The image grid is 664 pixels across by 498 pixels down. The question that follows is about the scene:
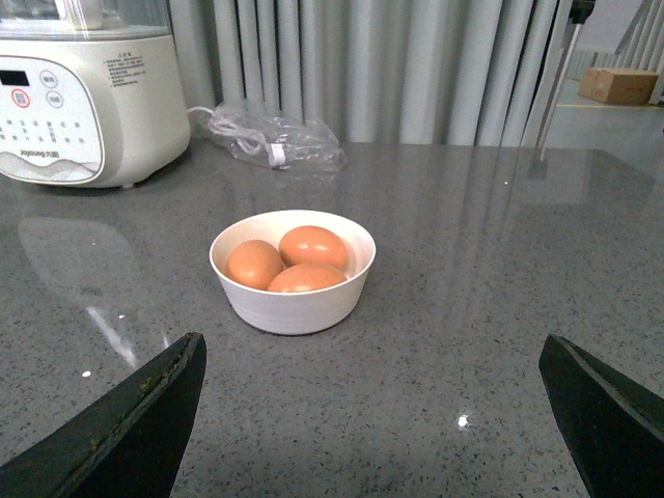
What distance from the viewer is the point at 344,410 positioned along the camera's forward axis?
0.231 m

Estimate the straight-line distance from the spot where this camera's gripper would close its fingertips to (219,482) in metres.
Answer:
0.143

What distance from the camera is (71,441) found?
0.064 m

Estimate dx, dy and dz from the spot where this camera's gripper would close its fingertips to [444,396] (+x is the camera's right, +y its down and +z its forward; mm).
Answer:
(57, 61, 140)

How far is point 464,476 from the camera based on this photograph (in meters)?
0.199

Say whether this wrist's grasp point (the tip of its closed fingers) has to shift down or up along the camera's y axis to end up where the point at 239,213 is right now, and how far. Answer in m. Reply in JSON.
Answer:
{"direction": "up", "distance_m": 0.067}

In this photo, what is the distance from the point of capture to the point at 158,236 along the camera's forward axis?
0.405 meters

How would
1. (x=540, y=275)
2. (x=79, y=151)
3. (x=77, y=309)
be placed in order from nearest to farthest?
1. (x=77, y=309)
2. (x=540, y=275)
3. (x=79, y=151)

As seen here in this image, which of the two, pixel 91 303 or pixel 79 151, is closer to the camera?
pixel 91 303

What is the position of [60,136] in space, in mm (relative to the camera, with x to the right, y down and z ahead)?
(-287, -124, 431)

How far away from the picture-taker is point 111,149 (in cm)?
44.5

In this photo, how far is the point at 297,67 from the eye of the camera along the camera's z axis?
24.99 inches

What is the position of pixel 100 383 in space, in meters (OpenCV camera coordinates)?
(-0.140, 0.078, 0.246)

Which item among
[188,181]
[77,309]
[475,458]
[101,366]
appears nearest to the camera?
[475,458]

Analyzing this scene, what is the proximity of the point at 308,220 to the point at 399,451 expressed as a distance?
0.191 metres

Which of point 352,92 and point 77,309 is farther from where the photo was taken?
point 352,92

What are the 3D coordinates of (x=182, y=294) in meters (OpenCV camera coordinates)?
(-0.118, 0.031, 0.323)

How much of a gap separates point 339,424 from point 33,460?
0.180 metres

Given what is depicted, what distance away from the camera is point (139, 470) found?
73 millimetres

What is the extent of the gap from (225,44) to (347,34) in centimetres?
18.5

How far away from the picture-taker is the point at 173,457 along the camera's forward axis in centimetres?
8.5

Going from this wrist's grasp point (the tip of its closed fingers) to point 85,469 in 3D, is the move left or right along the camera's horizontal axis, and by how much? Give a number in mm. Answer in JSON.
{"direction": "left", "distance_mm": 44}

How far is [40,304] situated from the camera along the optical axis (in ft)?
1.016

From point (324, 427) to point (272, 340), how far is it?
7.6 cm

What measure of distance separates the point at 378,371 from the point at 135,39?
0.429 meters

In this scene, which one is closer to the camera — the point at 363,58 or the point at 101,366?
the point at 101,366

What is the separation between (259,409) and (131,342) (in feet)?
0.355
